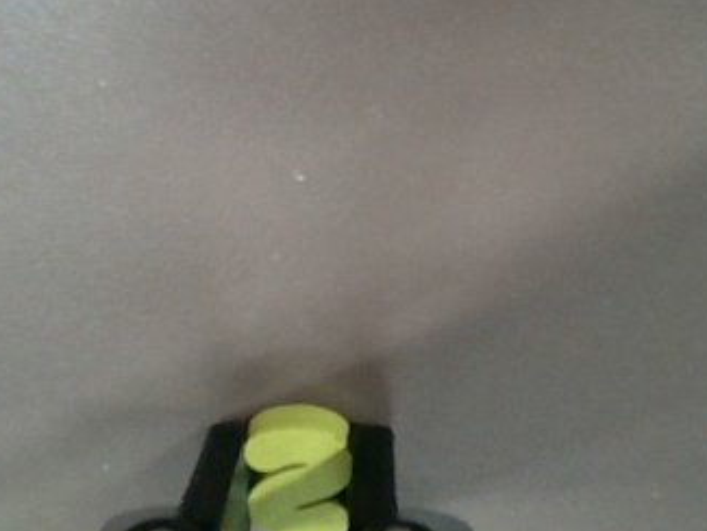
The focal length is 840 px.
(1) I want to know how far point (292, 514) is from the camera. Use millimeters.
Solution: 157
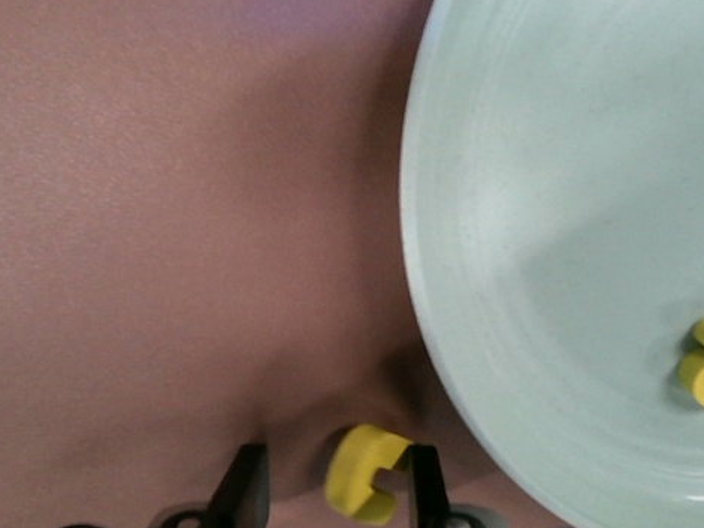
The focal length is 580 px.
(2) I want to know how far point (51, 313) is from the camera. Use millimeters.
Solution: 147
